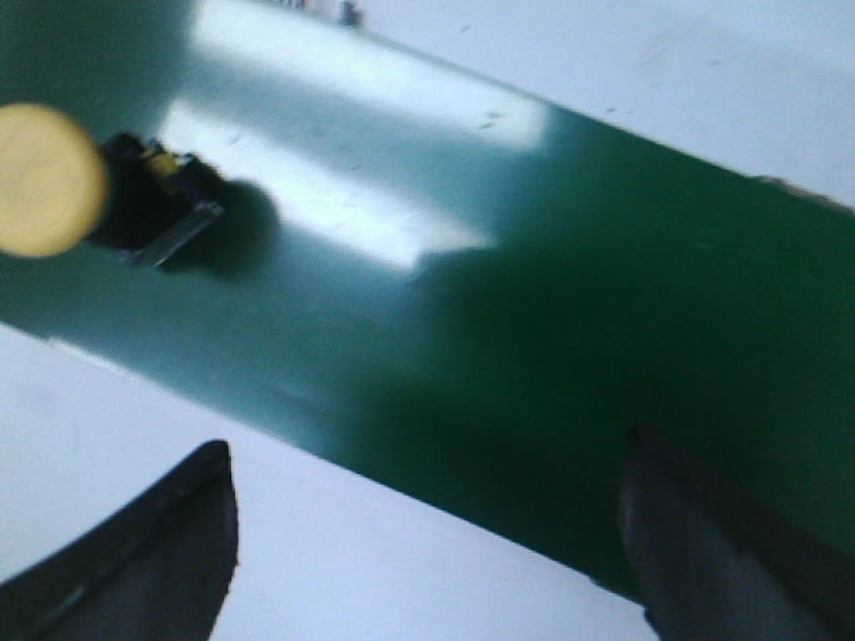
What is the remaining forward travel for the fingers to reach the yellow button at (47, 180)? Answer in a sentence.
For the fingertips to be even with the yellow button at (47, 180), the arm must advance 0.062 meters.
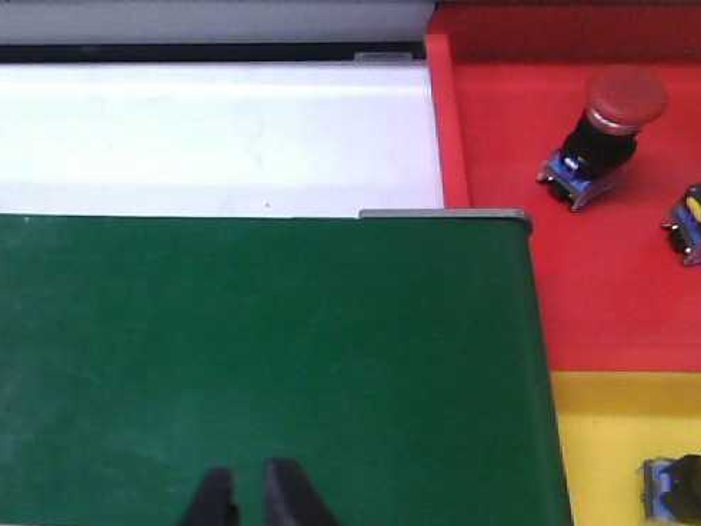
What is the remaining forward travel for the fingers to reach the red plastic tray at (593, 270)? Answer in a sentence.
For the fingertips to be even with the red plastic tray at (593, 270), the arm must advance 0.261 meters.
